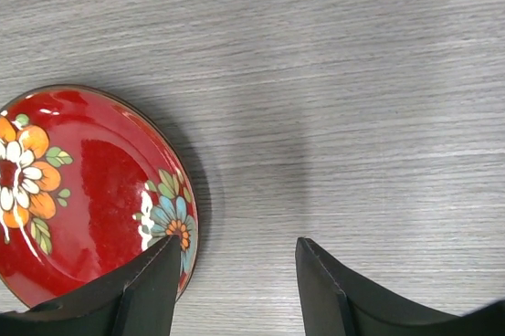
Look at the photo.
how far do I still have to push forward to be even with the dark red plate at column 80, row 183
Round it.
About 7 centimetres.
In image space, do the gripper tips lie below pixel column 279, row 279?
No.
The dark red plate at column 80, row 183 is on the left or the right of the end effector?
Left.
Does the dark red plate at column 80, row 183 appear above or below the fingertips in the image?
Above.
